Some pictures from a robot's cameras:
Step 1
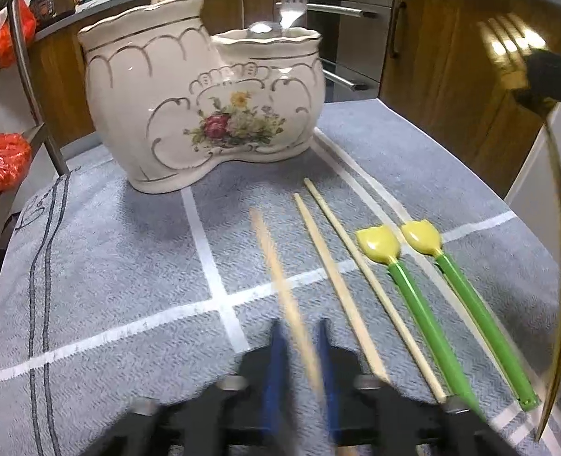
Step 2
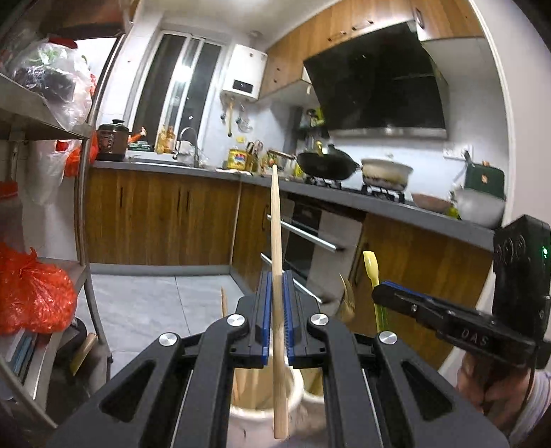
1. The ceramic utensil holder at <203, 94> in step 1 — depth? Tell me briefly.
It's roughly 0.159 m from the lens.
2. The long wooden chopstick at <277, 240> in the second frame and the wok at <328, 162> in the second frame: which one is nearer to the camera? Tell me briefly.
The nearer one is the long wooden chopstick.
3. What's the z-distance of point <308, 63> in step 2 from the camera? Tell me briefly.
1.191 m or so.
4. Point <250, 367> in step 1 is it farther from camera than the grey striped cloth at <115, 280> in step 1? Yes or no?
no
